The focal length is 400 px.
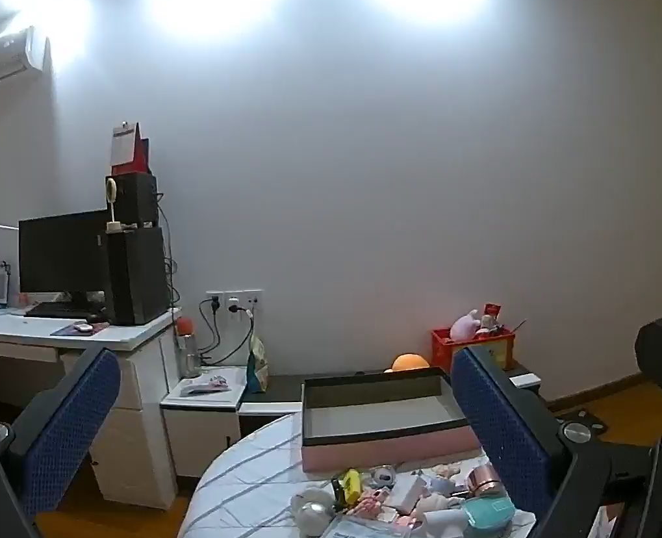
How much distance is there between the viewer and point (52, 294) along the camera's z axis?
1.603 meters

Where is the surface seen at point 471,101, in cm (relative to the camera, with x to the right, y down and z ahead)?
(66.1, -74.2, 163.9)

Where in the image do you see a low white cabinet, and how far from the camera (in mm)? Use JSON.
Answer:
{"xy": [201, 415], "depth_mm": 1343}

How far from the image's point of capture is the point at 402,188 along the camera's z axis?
166.8 cm

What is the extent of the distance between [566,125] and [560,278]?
2.469ft

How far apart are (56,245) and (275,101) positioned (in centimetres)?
118.3

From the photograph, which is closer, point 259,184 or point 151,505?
point 151,505

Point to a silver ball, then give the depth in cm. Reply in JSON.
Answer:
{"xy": [315, 512], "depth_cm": 39.7}

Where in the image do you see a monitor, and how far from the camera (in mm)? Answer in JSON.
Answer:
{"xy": [58, 259], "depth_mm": 1490}

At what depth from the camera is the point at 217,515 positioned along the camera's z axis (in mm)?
424

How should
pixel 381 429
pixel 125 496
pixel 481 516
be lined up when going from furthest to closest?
pixel 125 496 → pixel 381 429 → pixel 481 516

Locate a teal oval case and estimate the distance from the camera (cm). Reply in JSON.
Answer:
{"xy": [490, 512], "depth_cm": 36.8}

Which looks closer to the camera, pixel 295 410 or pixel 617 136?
pixel 295 410

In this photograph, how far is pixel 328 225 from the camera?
1.673 m

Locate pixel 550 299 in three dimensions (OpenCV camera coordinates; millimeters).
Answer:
(1074, 167, 1742)

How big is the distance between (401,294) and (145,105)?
1.448 m

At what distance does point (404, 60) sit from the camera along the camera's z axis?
1.611m

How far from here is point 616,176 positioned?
169.6cm

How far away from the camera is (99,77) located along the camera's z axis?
157.3 centimetres

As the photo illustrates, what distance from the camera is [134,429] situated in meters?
1.198

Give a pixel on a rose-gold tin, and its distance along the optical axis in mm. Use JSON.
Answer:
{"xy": [484, 480], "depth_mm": 423}

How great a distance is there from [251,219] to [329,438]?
1255 millimetres
